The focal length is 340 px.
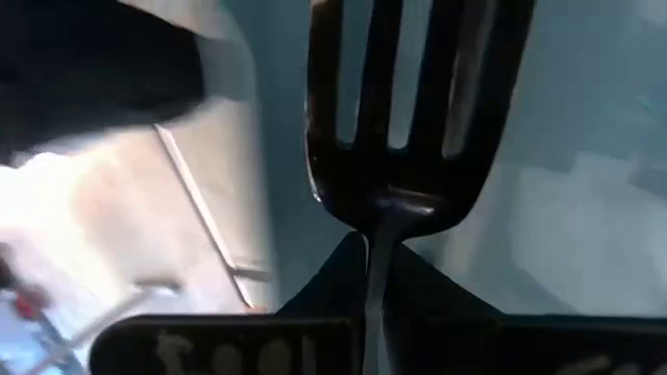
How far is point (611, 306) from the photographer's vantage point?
0.127 m

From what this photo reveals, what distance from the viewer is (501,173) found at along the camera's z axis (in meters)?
0.127

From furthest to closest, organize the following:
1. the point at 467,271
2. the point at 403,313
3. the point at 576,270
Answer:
the point at 467,271
the point at 576,270
the point at 403,313

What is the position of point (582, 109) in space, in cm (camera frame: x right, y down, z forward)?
(7.8, -2.6, 10.5)

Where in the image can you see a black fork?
[431, 104]

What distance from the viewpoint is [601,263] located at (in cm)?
12.2

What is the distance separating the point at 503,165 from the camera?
12.6 centimetres

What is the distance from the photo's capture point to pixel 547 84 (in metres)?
0.106

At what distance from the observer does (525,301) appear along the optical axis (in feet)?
0.478

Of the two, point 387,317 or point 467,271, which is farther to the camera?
point 467,271

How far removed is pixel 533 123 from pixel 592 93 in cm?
1.8

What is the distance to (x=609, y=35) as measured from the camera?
0.306ft

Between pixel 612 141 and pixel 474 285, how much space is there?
0.082 metres

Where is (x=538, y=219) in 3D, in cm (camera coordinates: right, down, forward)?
(7.8, 1.1, 12.7)

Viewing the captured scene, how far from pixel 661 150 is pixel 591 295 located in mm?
60

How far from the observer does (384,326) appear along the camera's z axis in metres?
0.085

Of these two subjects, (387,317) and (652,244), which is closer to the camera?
(387,317)
